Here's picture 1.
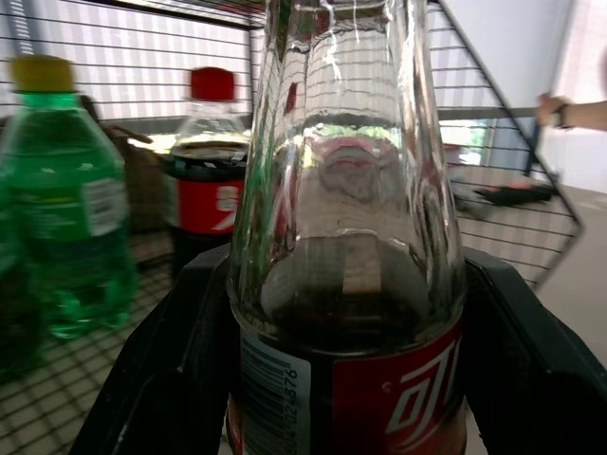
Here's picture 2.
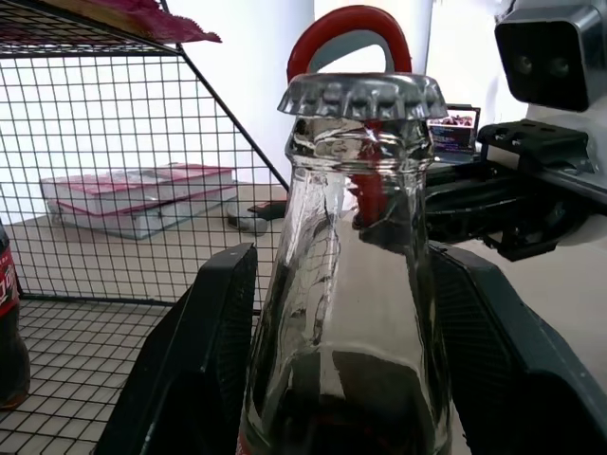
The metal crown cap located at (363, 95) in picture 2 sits 2.7 in from the camera.
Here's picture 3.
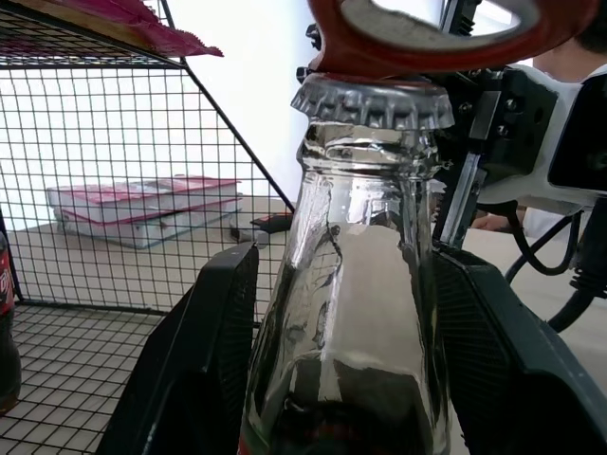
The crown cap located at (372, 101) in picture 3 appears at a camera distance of 2.7 in.
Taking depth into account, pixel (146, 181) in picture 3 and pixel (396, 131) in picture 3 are 21.4 in apart.
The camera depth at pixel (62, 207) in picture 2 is 20.9 in.
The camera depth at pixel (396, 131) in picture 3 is 2.8 in.
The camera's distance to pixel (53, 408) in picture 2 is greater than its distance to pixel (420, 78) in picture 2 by 5.4 in.
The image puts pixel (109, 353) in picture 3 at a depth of 10.2 in.
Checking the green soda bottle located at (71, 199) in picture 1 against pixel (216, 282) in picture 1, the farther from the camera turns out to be the green soda bottle located at (71, 199) in picture 1.
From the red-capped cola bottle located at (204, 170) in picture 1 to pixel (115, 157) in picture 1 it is 2.2 in.
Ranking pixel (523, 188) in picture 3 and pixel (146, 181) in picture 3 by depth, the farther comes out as pixel (146, 181) in picture 3.
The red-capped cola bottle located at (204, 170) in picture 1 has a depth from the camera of 8.4 in.
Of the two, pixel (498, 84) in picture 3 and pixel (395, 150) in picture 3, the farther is pixel (498, 84) in picture 3.
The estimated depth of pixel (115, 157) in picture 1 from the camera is 8.6 in.
